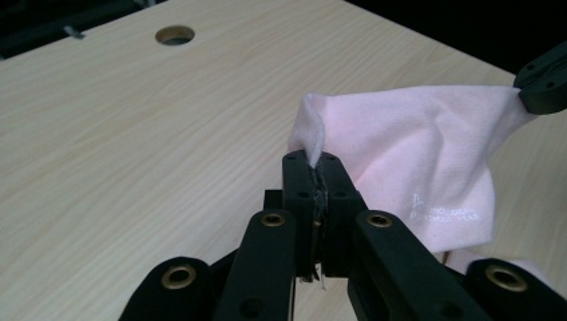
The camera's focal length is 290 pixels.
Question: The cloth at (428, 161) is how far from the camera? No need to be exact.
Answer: 102 millimetres

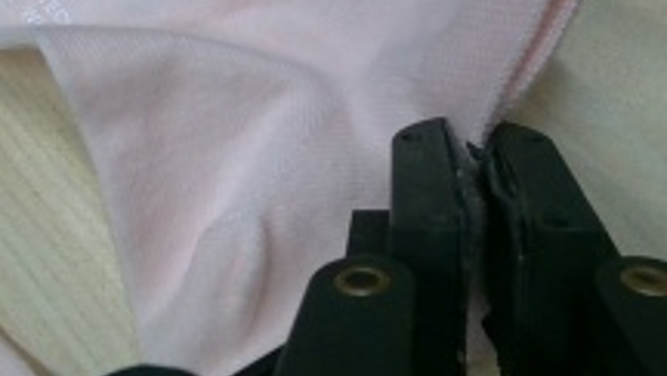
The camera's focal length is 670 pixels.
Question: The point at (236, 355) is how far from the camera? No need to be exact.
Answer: 98 millimetres

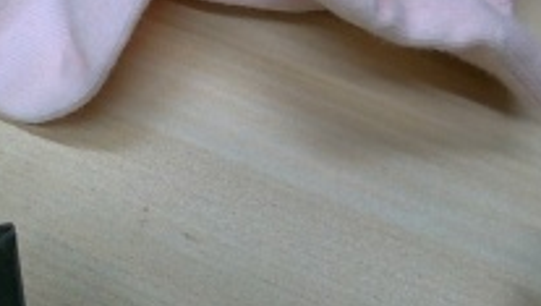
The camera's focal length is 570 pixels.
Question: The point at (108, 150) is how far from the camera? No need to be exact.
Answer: 118 millimetres

